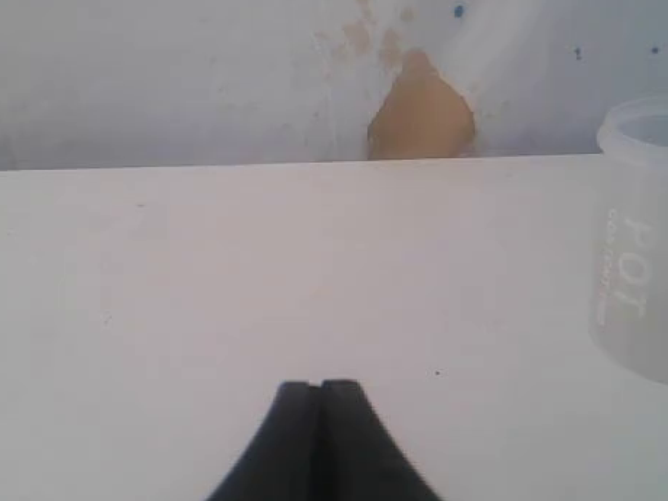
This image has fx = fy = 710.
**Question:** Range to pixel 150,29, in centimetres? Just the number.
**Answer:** 65.5

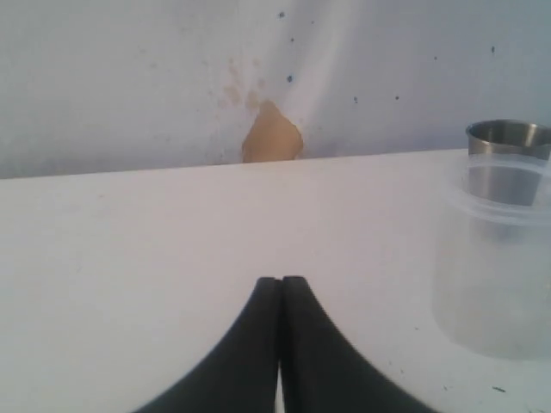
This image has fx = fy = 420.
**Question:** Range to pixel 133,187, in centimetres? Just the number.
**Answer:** 67.8

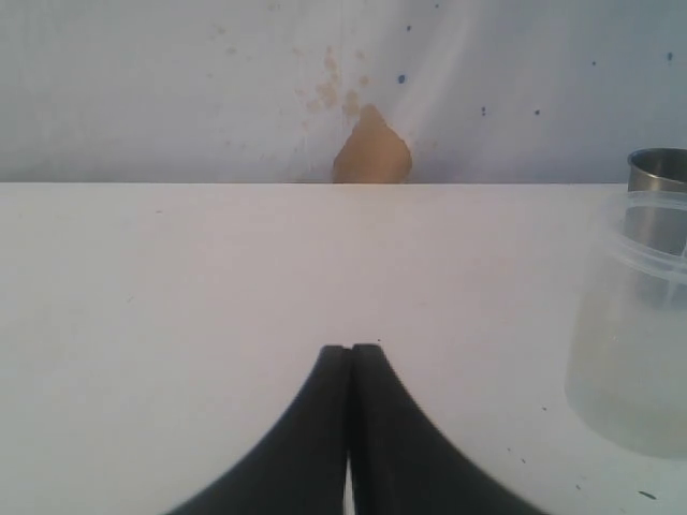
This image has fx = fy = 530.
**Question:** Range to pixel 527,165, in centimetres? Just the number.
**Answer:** 71.7

